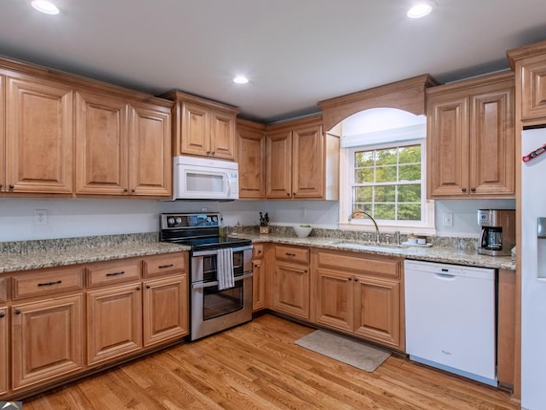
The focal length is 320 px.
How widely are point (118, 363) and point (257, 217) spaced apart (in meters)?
2.43

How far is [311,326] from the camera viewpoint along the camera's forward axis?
3447mm

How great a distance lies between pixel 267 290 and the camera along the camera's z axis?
3727 millimetres

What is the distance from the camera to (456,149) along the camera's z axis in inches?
106

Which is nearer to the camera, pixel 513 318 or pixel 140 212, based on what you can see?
pixel 513 318

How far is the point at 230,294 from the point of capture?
3.31 meters

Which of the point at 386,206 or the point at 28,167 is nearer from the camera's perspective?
the point at 28,167

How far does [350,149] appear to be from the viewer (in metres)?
3.85

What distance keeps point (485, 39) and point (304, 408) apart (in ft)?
8.89

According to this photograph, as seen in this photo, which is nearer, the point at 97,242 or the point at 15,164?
the point at 15,164

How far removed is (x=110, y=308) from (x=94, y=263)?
1.27 feet

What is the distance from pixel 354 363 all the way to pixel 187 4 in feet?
9.20

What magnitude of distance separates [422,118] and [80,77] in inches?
121

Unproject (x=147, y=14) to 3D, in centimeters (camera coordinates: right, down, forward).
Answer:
(-73, -111, 186)

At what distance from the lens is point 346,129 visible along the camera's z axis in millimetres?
3817

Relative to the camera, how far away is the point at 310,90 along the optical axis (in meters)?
3.18

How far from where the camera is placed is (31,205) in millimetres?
2546

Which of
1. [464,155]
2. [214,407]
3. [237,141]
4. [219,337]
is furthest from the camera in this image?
[237,141]

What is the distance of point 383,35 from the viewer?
2142 mm

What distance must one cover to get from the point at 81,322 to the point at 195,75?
214cm

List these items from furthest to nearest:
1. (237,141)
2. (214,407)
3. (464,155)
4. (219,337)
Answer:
(237,141) → (219,337) → (464,155) → (214,407)

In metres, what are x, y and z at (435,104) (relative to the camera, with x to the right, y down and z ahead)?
(1.39, -0.86, 2.81)

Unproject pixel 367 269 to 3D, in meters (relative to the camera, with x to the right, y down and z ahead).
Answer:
(0.85, 0.58, 2.94)
